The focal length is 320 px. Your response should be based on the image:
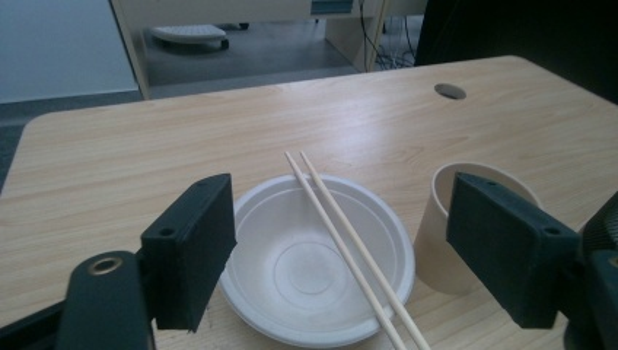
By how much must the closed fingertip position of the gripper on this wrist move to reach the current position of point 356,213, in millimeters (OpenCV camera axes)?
(28, 24, 145)

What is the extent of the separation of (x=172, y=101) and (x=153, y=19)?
43.85 inches

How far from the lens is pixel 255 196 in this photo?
0.24m

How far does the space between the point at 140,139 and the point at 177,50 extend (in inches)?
70.23

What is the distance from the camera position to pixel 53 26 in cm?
114.2

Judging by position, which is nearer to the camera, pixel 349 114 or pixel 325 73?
pixel 349 114

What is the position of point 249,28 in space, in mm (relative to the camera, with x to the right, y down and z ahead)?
(-421, -1033, 2220)

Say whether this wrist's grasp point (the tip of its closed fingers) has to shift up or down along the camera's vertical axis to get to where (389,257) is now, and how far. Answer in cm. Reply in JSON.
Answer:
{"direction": "down", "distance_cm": 5.1}

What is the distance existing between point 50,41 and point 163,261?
1.54 m

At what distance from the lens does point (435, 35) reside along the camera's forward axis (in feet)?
4.87

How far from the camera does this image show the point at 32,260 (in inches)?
9.48

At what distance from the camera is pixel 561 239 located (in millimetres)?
64

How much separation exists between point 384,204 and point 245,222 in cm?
10.7

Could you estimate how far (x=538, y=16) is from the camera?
1.26 meters

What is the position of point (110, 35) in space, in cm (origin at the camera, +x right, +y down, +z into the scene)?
(-78.0, -54.4, 122.5)

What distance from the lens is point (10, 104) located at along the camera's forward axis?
50.12 inches

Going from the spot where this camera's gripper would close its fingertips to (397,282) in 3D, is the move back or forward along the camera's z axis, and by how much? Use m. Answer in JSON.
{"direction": "forward", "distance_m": 0.090}

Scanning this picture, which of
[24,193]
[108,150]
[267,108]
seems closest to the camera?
[24,193]

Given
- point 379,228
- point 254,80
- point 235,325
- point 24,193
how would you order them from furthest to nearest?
1. point 254,80
2. point 24,193
3. point 379,228
4. point 235,325

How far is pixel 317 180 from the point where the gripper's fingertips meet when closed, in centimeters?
14.2

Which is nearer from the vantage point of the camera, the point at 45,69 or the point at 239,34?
the point at 45,69

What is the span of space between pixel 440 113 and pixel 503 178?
243mm

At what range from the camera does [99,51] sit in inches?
49.12

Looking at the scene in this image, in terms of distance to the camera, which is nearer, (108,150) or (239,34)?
(108,150)

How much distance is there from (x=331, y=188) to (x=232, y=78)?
1585mm

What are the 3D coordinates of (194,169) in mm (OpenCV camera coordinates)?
(-118, -5, 324)

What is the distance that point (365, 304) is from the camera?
0.22m
